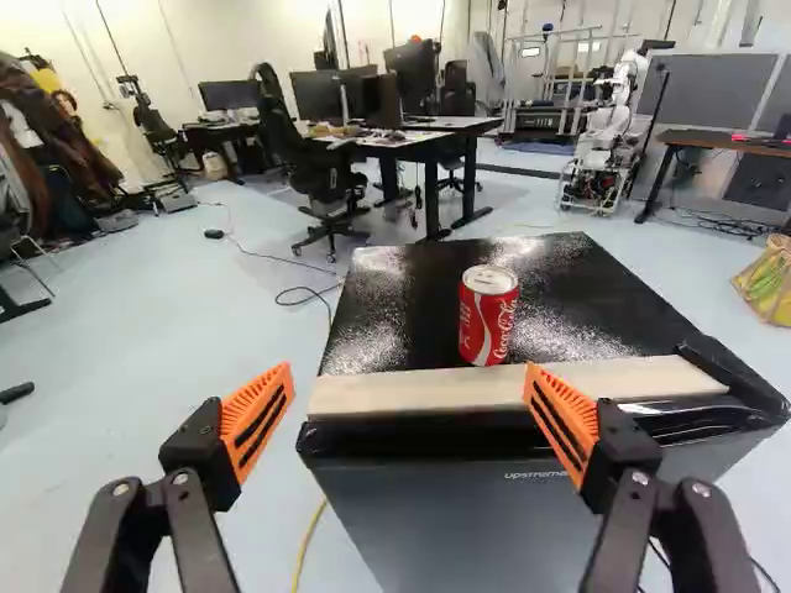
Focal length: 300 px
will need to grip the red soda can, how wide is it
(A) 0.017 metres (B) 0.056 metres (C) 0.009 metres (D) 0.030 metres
B

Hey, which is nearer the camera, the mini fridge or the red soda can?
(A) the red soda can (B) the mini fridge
A

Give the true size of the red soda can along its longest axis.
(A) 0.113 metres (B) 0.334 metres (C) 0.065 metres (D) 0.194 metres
A

